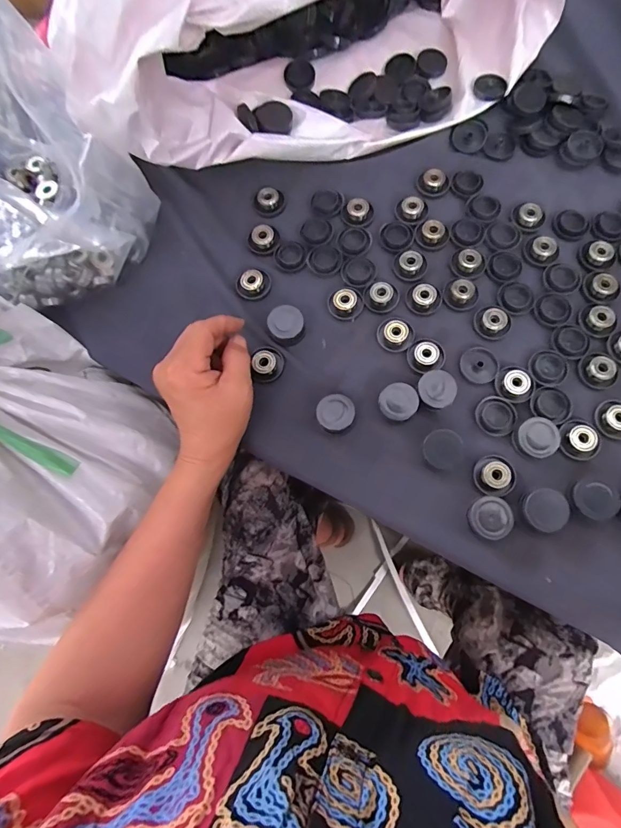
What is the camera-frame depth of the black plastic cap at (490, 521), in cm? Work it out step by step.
Opposite edges: (467, 518), (514, 518)
Physical size across the line of sight ≈ 3.7 cm
Size in pixels = 514 - 467 = 47 px
Focal length ≈ 410 px
Depth = focal length · physical size / size in pixels = 410 · 3.7 / 47 = 32.3 cm
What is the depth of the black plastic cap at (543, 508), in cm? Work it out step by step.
Opposite edges: (522, 510), (570, 510)
Physical size across the line of sight ≈ 3.8 cm
Size in pixels = 570 - 522 = 48 px
Depth = focal length · physical size / size in pixels = 410 · 3.8 / 48 = 32.5 cm
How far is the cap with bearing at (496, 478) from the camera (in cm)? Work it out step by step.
Opposite edges: (473, 476), (515, 476)
Physical size across the line of sight ≈ 3.5 cm
Size in pixels = 515 - 473 = 42 px
Depth = focal length · physical size / size in pixels = 410 · 3.5 / 42 = 34.2 cm
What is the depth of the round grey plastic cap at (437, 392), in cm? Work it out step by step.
Opposite edges: (417, 389), (457, 389)
Physical size across the line of sight ≈ 3.5 cm
Size in pixels = 457 - 417 = 40 px
Depth = focal length · physical size / size in pixels = 410 · 3.5 / 40 = 35.9 cm
